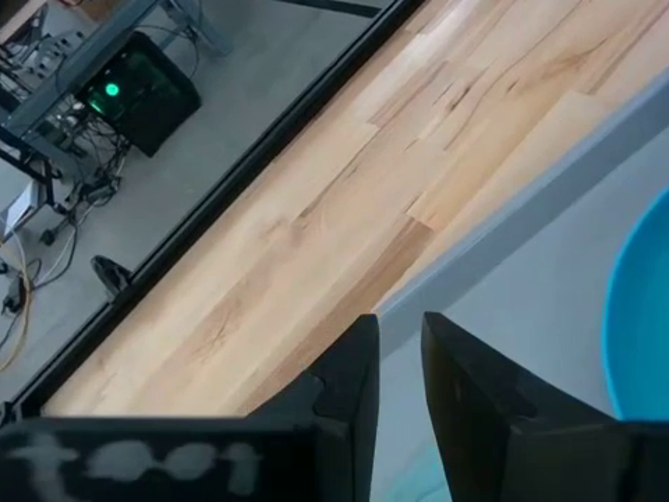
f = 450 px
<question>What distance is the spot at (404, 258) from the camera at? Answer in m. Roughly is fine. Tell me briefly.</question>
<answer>The z-distance from the camera to the spot at (404, 258) is 0.3 metres.</answer>
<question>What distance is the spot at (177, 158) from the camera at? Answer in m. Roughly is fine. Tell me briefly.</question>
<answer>The z-distance from the camera to the spot at (177, 158) is 2.7 metres.</answer>
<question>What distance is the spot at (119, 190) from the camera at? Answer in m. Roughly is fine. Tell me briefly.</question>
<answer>The z-distance from the camera to the spot at (119, 190) is 2.8 metres.</answer>
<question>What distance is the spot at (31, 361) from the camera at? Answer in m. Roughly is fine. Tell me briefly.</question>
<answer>The z-distance from the camera to the spot at (31, 361) is 2.4 metres.</answer>
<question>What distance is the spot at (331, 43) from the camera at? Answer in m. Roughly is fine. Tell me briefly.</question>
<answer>The z-distance from the camera to the spot at (331, 43) is 2.4 metres.</answer>
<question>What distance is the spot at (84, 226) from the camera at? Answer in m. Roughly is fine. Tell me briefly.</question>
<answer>The z-distance from the camera to the spot at (84, 226) is 2.8 metres.</answer>
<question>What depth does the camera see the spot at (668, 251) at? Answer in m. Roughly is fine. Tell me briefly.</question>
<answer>The depth of the spot at (668, 251) is 0.2 metres.</answer>
